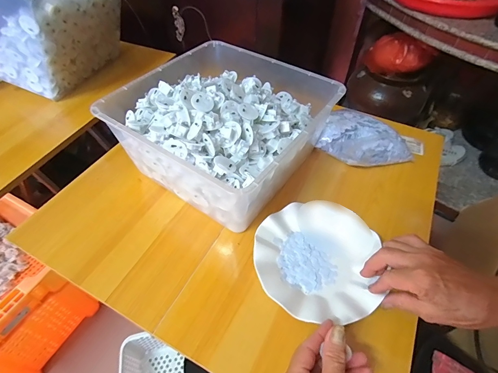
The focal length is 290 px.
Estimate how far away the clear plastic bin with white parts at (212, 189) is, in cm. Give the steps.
Opposite edges: (98, 99), (262, 209)
Actual size ≈ 34.5 cm
Size in pixels = √((262 − 98)² + (209 − 99)²) = 197 px
Depth = focal length × actual size ÷ size in pixels = 290 × 34.5 ÷ 197 = 50.8 cm
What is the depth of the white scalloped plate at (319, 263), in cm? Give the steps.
Opposite edges: (253, 248), (380, 248)
Actual size ≈ 18.3 cm
Size in pixels = 380 − 253 = 127 px
Depth = focal length × actual size ÷ size in pixels = 290 × 18.3 ÷ 127 = 41.8 cm
